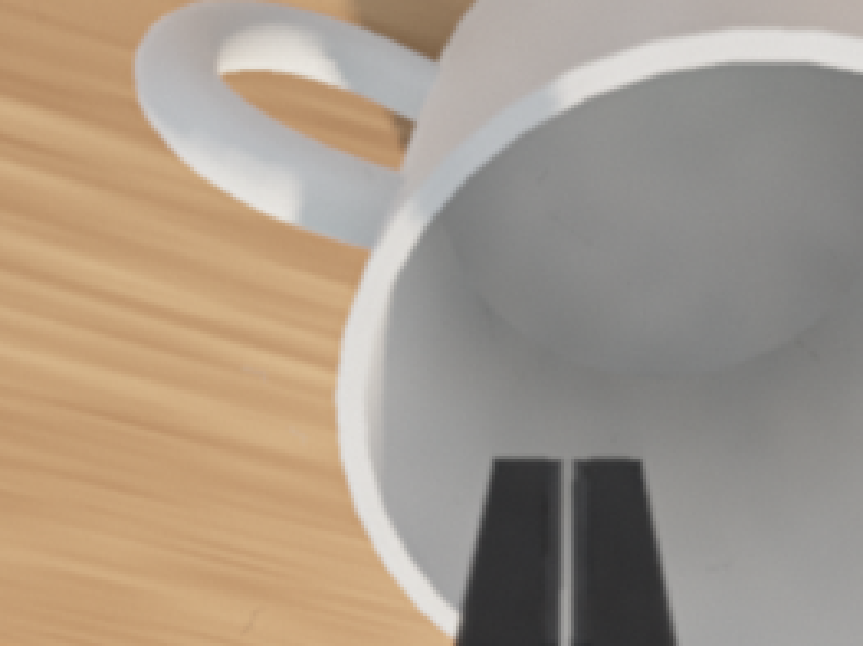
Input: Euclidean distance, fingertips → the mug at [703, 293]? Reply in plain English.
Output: Close to 11.4 centimetres.
